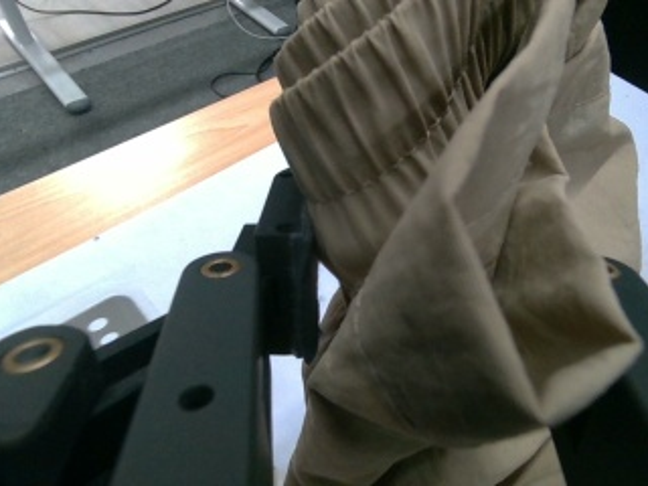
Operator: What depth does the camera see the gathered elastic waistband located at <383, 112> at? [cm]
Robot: roughly 8.6 cm
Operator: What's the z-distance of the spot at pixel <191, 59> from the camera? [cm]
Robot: roughly 162.7 cm
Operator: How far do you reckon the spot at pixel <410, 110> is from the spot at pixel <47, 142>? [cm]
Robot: roughly 149.9 cm
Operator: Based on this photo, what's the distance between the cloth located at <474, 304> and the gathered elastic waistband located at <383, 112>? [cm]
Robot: roughly 4.3 cm
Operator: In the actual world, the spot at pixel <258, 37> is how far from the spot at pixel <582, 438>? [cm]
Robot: roughly 192.2 cm
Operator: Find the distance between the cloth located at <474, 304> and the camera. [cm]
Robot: roughly 6.1 cm
